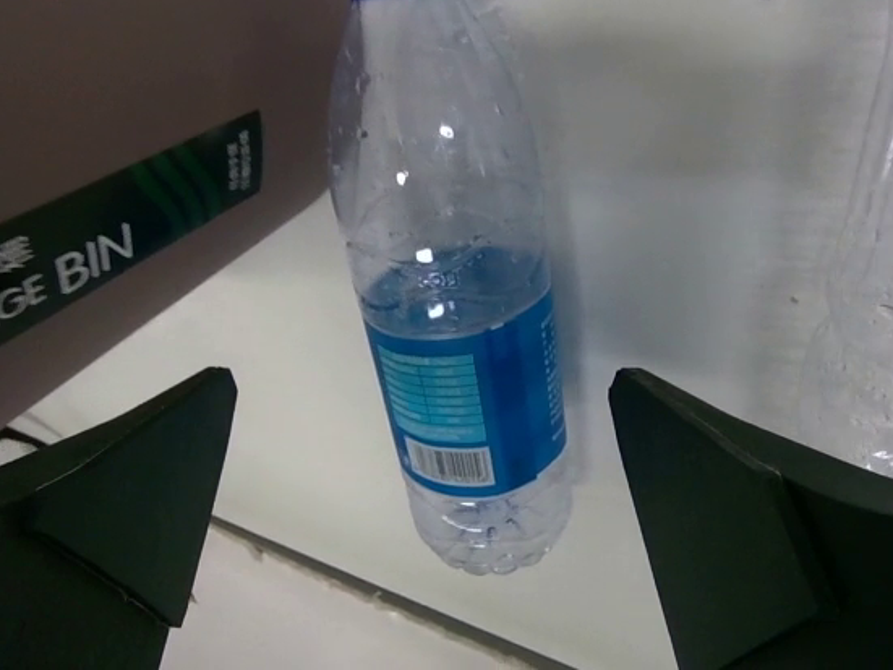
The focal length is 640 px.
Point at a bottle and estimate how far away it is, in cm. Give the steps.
Location: (438, 198)
Edges: (346, 241), (541, 221)
Size in pixels = √((541 - 346)² + (241 - 221)²) = 196 px
Physical size ≈ 6.0 cm
Depth = focal length · physical size / size in pixels = 640 · 6.0 / 196 = 19.6 cm
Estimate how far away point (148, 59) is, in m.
0.151
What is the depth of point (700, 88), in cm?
17.3
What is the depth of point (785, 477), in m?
0.082
